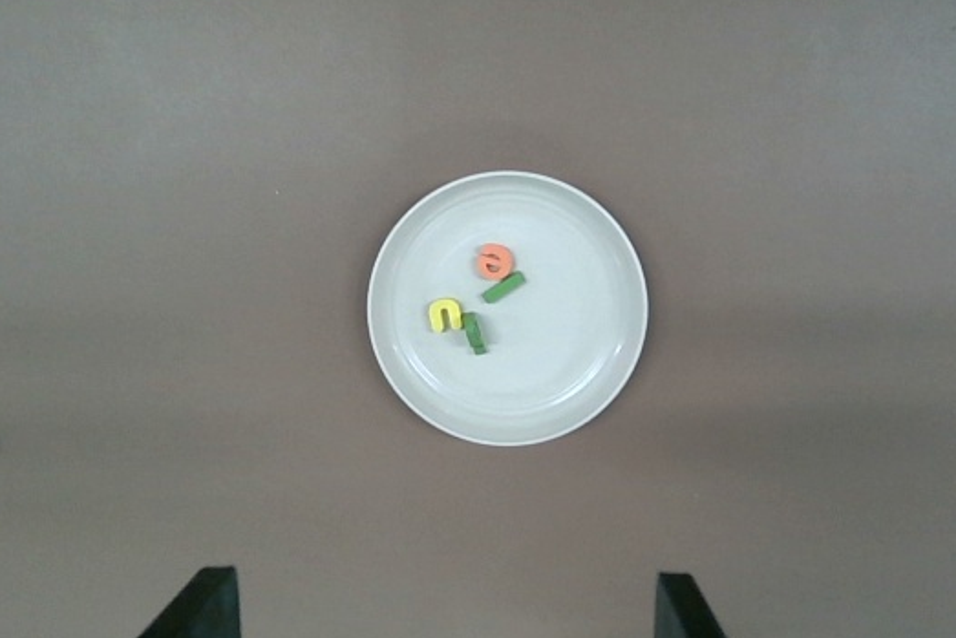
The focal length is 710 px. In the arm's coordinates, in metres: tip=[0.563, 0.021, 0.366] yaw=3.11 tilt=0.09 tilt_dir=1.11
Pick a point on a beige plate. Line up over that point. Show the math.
Beige plate: pixel (569, 348)
Going straight down, the gripper lands at: (498, 314)
Offset right in the picture ≈ 0.052 m
Offset up in the picture ≈ -0.025 m
Picture right, in the arm's axes = (cos(yaw), sin(yaw)) = (cos(3.11), sin(3.11)) = (-1.000, 0.032)
Picture up, in the arm's axes = (-sin(yaw), cos(yaw)) = (-0.032, -1.000)
Move = offset right * picture right + offset up * picture up = 0.052 * (-1.000, 0.032) + (-0.025) * (-0.032, -1.000) = (-0.051, 0.027) m
Goal = tip + move = (0.563, 0.021) + (-0.051, 0.027) = (0.512, 0.048) m
Length of the move = sqrt((-0.051)^2 + 0.027^2) = 0.058 m
Already lined up (within 0.02 m)? 0.058 >= 0.02, so no
